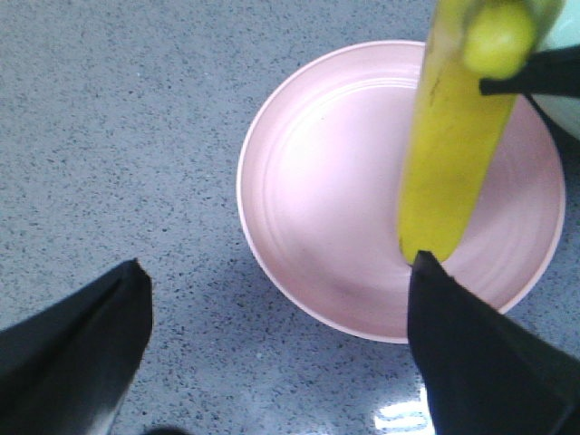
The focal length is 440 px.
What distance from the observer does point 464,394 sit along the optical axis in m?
0.088

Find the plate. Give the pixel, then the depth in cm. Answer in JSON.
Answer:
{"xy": [326, 208], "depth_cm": 29.7}

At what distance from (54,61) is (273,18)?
185 mm

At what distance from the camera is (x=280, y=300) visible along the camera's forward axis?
28.6cm

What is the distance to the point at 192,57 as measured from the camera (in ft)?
1.167

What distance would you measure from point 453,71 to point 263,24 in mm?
237

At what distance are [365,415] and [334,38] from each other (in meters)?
0.263

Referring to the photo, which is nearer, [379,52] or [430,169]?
[430,169]

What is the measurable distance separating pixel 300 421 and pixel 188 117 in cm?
22.3

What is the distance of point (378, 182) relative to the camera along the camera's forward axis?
0.298m

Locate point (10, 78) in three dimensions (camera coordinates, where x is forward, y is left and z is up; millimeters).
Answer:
(372, 233, 99)

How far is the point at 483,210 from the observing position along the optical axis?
0.922ft

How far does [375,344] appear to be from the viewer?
27.0cm

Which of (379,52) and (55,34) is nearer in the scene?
(379,52)

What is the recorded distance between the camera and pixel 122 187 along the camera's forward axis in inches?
12.85

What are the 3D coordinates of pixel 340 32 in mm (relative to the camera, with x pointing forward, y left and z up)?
(346, -38, 128)

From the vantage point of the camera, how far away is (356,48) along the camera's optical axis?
306 mm
